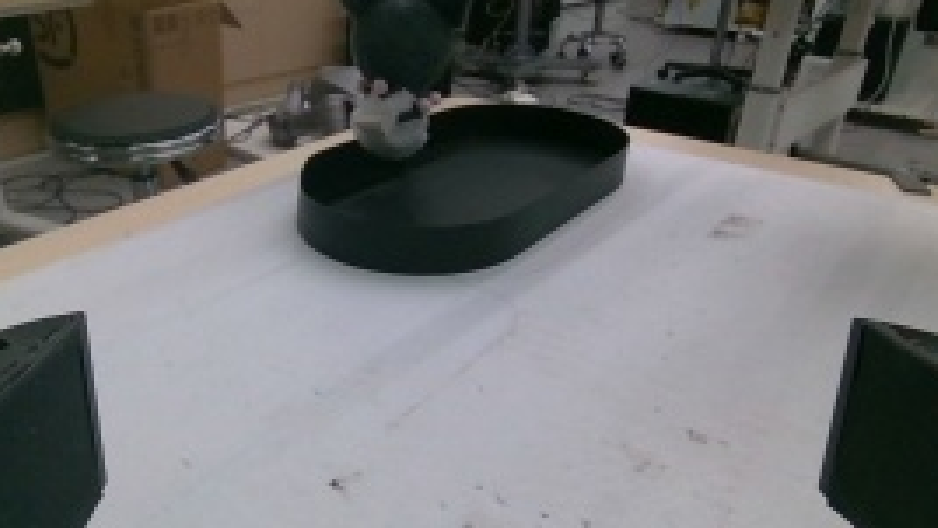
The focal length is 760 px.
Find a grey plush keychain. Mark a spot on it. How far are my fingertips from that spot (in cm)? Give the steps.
Where the fingertips would meet: at (450, 353), depth ≈ 11.4 cm
Grey plush keychain: at (407, 8), depth ≈ 46.6 cm
Ahead = object depth - fingertip depth = 46.6 - 11.4 = 35.2 cm
Right of the fingertips ≈ 0.4 cm
Down from the fingertips ≈ -18.9 cm
Straight-line distance = sqrt(ahead^2 + right^2 + down^2) = sqrt(35.2^2 + 0.4^2 + (-18.9)^2) = 40.0 cm
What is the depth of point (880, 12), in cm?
294.7
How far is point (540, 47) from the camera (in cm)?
377.5
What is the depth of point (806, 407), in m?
0.32
